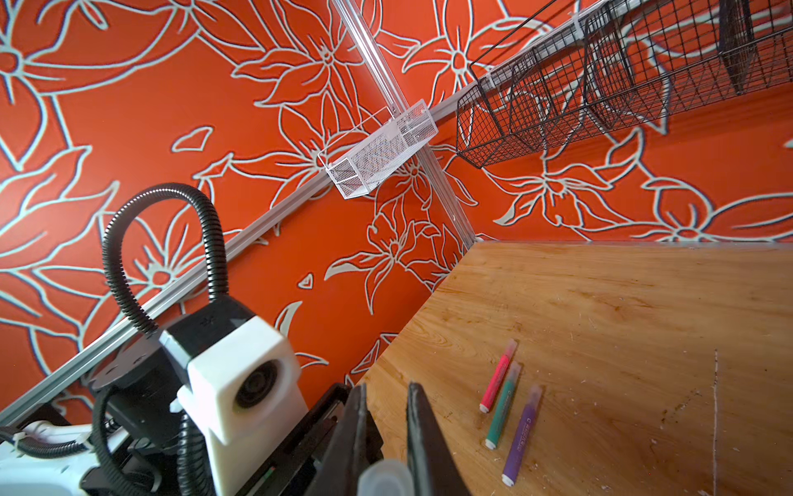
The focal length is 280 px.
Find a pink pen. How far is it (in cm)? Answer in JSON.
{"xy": [497, 375], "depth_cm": 47.8}
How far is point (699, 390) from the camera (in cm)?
33.0
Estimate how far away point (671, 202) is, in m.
0.49
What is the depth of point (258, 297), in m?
0.63
